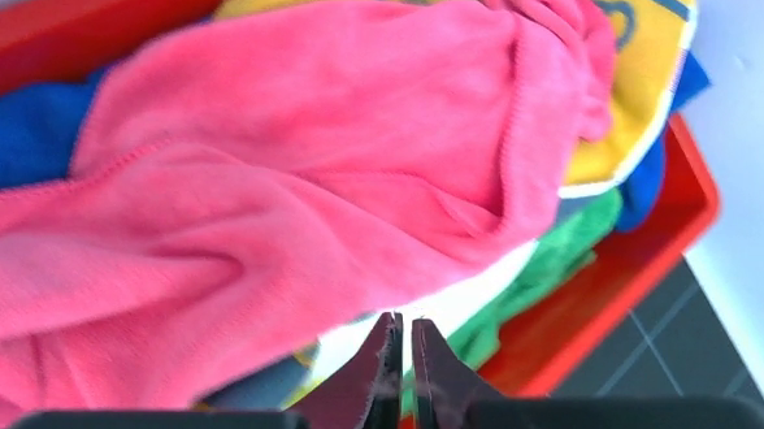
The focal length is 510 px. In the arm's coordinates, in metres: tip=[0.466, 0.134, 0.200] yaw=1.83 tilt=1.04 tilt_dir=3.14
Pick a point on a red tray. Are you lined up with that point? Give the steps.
Red tray: pixel (61, 33)
Spot straight below the gripper: (344, 330)
Error right in the picture ≈ -0.112 m
Error up in the picture ≈ 0.124 m
Picture right, in the arm's axes = (cos(yaw), sin(yaw)) = (cos(1.83), sin(1.83)) = (-0.256, 0.967)
Picture up, in the arm's axes = (-sin(yaw), cos(yaw)) = (-0.967, -0.256)
Move = error right × picture right + error up × picture up = -0.112 × (-0.256, 0.967) + 0.124 × (-0.967, -0.256) = (-0.091, -0.140) m
Target = tip + move = (0.466, 0.134) + (-0.091, -0.140) = (0.375, -0.006) m
Length of the move = √((-0.091)² + (-0.140)²) = 0.167 m
Lined up (within 0.02 m)? 0.167 ≥ 0.02, so no
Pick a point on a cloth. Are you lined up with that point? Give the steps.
Cloth: pixel (229, 220)
Spot straight below the gripper: (344, 330)
Error right in the picture ≈ -0.043 m
Error up in the picture ≈ 0.045 m
Picture right, in the arm's axes = (cos(yaw), sin(yaw)) = (cos(1.83), sin(1.83)) = (-0.256, 0.967)
Picture up, in the arm's axes = (-sin(yaw), cos(yaw)) = (-0.967, -0.256)
Move = error right × picture right + error up × picture up = -0.043 × (-0.256, 0.967) + 0.045 × (-0.967, -0.256) = (-0.033, -0.053) m
Target = tip + move = (0.466, 0.134) + (-0.033, -0.053) = (0.433, 0.081) m
Length of the move = √((-0.033)² + (-0.053)²) = 0.062 m
Lined up (within 0.02 m)? 0.062 ≥ 0.02, so no
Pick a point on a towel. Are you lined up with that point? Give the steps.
Towel: pixel (651, 12)
Spot straight below the gripper: (344, 330)
Error right in the picture ≈ 0.199 m
Error up in the picture ≈ 0.198 m
Picture right, in the arm's axes = (cos(yaw), sin(yaw)) = (cos(1.83), sin(1.83)) = (-0.256, 0.967)
Picture up, in the arm's axes = (-sin(yaw), cos(yaw)) = (-0.967, -0.256)
Move = error right × picture right + error up × picture up = 0.199 × (-0.256, 0.967) + 0.198 × (-0.967, -0.256) = (-0.242, 0.142) m
Target = tip + move = (0.466, 0.134) + (-0.242, 0.142) = (0.224, 0.276) m
Length of the move = √((-0.242)² + 0.142²) = 0.281 m
Lined up (within 0.02 m)? 0.281 ≥ 0.02, so no
